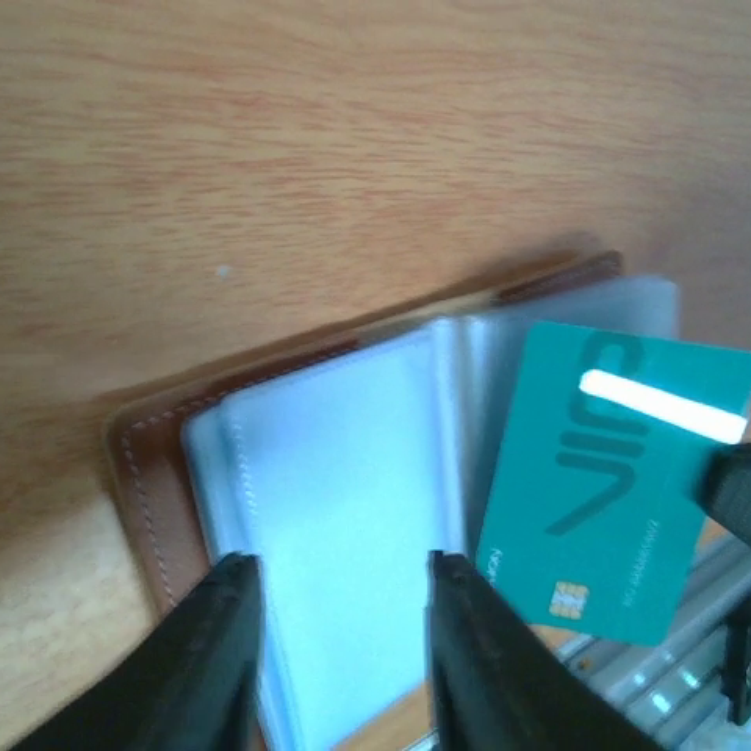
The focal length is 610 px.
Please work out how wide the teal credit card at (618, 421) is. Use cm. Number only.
4.9
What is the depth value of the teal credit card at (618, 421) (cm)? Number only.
14.8
